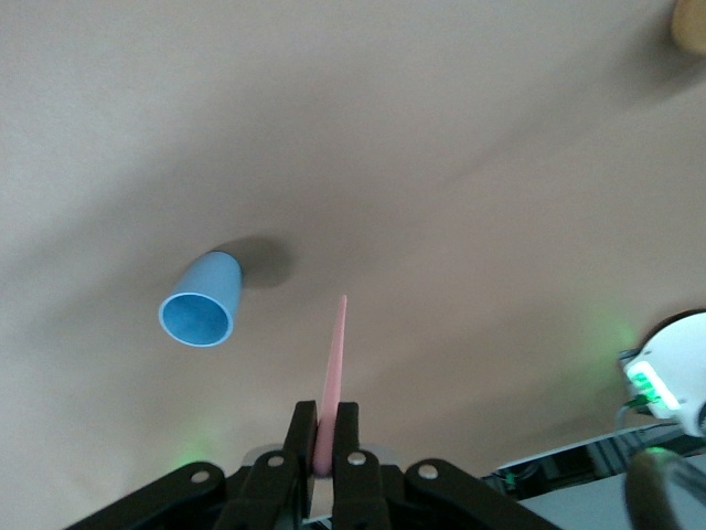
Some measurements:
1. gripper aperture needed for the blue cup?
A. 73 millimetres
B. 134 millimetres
A
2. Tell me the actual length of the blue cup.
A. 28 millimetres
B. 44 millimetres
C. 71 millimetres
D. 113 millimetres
D
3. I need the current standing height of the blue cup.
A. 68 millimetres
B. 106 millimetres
B
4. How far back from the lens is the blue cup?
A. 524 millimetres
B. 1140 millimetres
A
